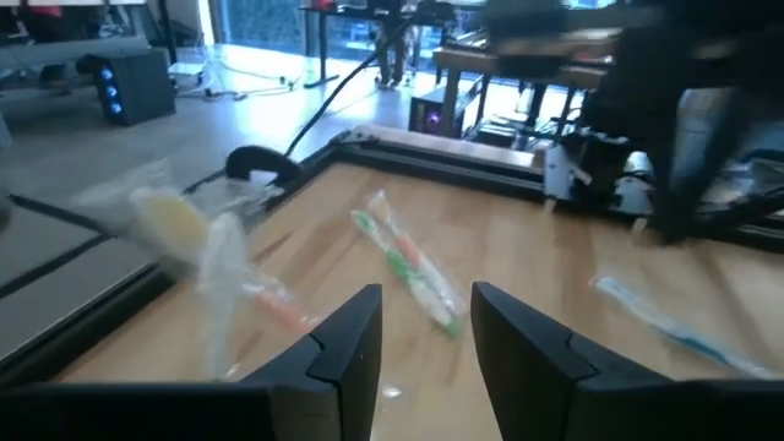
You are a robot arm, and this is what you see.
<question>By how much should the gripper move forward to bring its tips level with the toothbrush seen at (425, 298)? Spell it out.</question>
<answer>Two hundred seven millimetres</answer>
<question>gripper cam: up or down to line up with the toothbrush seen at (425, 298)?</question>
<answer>Down</answer>
